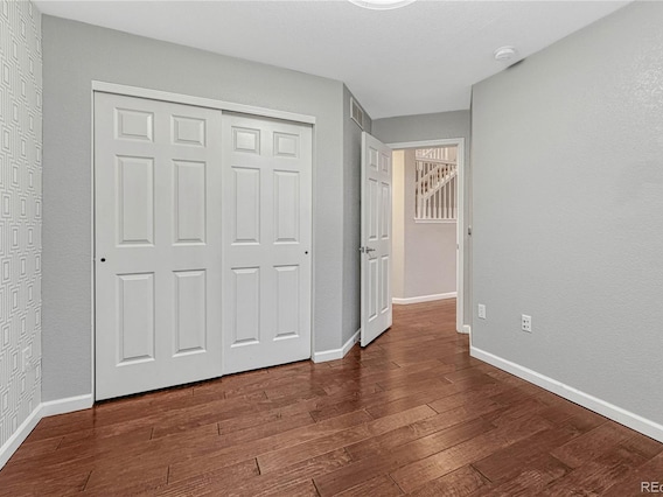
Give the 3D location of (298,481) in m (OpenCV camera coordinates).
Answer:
(-0.14, 1.00, 1.45)

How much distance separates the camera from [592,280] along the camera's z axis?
2.01 metres

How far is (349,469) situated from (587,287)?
69.7 inches

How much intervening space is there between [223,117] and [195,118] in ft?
0.66

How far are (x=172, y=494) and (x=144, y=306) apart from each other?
1.22 metres

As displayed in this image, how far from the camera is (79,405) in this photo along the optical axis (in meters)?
2.08

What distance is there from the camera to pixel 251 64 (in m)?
2.50

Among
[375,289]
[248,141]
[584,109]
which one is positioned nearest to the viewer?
[584,109]

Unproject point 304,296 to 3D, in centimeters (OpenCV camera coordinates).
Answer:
(-22, 40, 279)

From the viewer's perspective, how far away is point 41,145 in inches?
77.8

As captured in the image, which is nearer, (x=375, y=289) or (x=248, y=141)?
(x=248, y=141)

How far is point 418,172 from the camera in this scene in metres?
5.14

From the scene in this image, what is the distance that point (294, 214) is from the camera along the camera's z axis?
2.73 metres

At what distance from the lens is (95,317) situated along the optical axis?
2.14m

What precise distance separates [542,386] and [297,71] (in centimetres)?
294

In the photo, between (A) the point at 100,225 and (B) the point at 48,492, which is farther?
(A) the point at 100,225

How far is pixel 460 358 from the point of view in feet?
9.31

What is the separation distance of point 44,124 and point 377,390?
103 inches

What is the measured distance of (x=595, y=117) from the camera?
1961mm

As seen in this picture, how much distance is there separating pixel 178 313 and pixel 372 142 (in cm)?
219

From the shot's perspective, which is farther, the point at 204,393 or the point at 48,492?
the point at 204,393

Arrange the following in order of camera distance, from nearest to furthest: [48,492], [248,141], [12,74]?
[48,492], [12,74], [248,141]

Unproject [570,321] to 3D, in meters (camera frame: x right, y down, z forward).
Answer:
(1.56, 0.47, 2.13)
